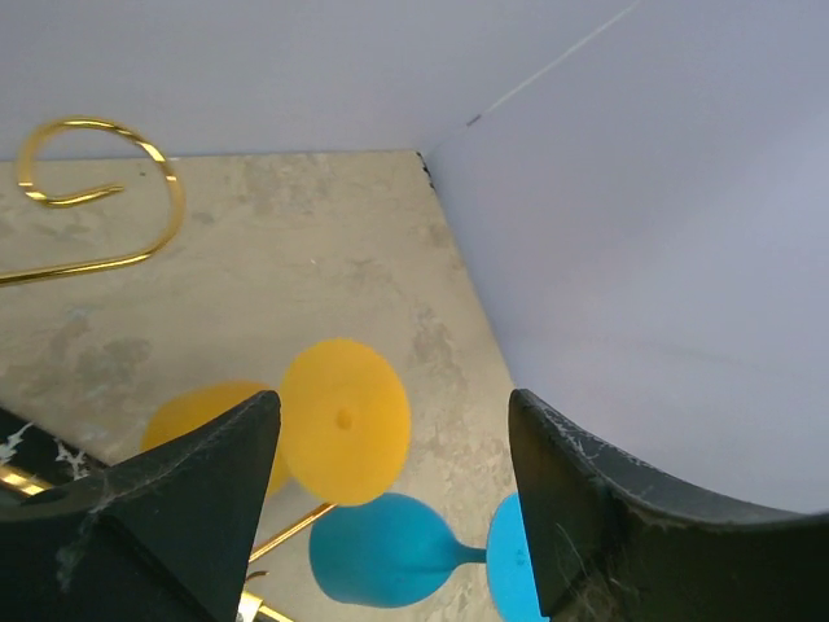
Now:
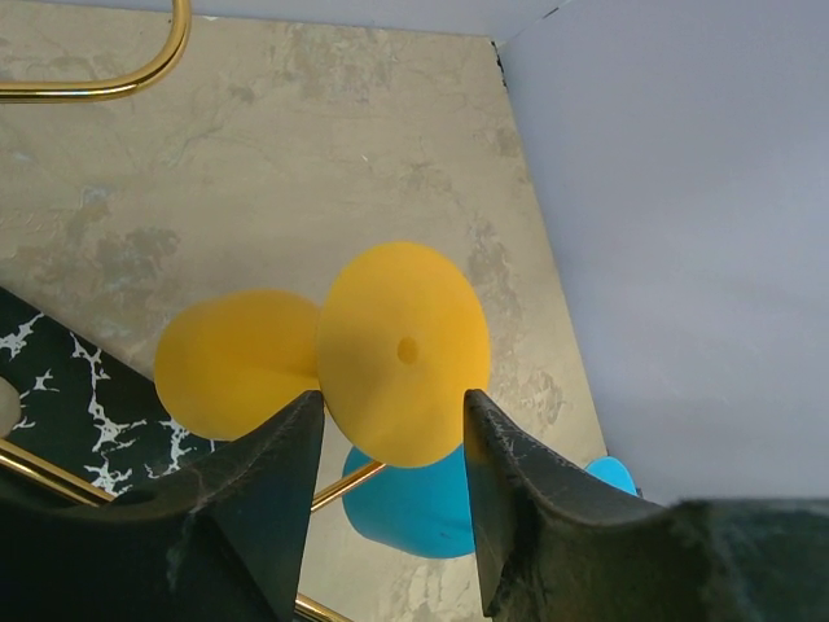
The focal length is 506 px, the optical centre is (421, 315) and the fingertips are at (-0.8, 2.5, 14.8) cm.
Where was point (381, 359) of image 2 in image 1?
[325, 422]
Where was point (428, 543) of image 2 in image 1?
[387, 591]
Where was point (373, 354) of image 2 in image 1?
[320, 419]
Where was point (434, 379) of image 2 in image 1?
[366, 441]
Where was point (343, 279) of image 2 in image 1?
[295, 368]
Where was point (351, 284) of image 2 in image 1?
[300, 370]
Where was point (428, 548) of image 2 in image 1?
[387, 597]
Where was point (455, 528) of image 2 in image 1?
[411, 572]
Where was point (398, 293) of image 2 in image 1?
[335, 374]
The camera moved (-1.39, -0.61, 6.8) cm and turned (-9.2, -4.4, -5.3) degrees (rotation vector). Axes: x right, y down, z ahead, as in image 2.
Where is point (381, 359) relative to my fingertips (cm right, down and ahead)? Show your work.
In image 1: (325, 422)
Lens distortion: small
Corrected for the turn = (325, 422) rotated by (9.2, 4.4, 5.3) degrees = (361, 331)
Parallax in y = 331 - 359 = -28 px
Pixels from centre = 331 - 315 = 16 px
Depth = (focal length × move down - pixels from centre × move ahead) / parallax = (506 × (-0.61) - 16 × 6.8) / (-28) = (-308.66 - 108.8) / (-28) = -417.46 / (-28) = 14.9 cm
Right of the camera = (x - centre x) × depth / focal length = (381 - 421) × 14.9 / 506 = -1.2 cm
Down from the camera = (y - centre y) × depth / focal length = (359 - 315) × 14.9 / 506 = 1.3 cm
Offset = (right, down, depth) - fingertips = (-1.2, 1.3, 14.9) - (-0.8, 2.5, 14.8) = (-0.4, -1.2, 0.1) cm
Would closing now pinch that exact spot? maybe
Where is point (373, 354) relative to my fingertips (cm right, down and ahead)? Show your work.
In image 1: (320, 419)
Lens distortion: small
Corrected for the turn = (320, 419) rotated by (9.2, 4.4, 5.3) degrees = (356, 328)
Parallax in y = 328 - 354 = -26 px
Pixels from centre = 328 - 315 = 13 px
Depth = (focal length × move down - pixels from centre × move ahead) / parallax = (506 × (-0.61) - 13 × 6.8) / (-26) = (-308.66 - 88.4) / (-26) = -397.06 / (-26) = 15.3 cm
Right of the camera = (x - centre x) × depth / focal length = (373 - 421) × 15.3 / 506 = -1.5 cm
Down from the camera = (y - centre y) × depth / focal length = (354 - 315) × 15.3 / 506 = 1.2 cm
Offset = (right, down, depth) - fingertips = (-1.5, 1.2, 15.3) - (-0.8, 2.5, 14.8) = (-0.7, -1.3, 0.5) cm
Would closing now pinch that exact spot? maybe
